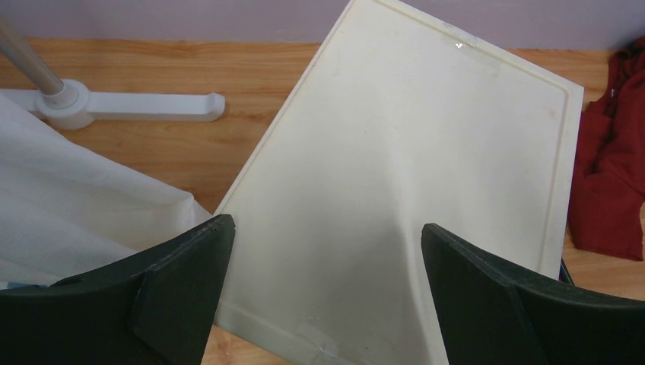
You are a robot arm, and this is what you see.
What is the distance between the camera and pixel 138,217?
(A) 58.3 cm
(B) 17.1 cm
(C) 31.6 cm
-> (B)
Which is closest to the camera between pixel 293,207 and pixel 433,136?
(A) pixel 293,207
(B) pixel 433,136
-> (A)
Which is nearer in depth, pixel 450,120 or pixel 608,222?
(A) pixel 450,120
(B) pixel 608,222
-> (A)
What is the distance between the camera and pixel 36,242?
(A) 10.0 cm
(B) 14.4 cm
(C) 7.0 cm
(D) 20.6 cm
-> (A)
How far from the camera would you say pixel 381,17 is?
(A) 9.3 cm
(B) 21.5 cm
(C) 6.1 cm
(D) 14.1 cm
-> (B)
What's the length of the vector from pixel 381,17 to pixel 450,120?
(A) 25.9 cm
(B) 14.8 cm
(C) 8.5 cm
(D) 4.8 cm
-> (C)
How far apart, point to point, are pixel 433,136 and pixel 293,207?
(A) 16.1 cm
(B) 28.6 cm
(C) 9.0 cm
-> (C)
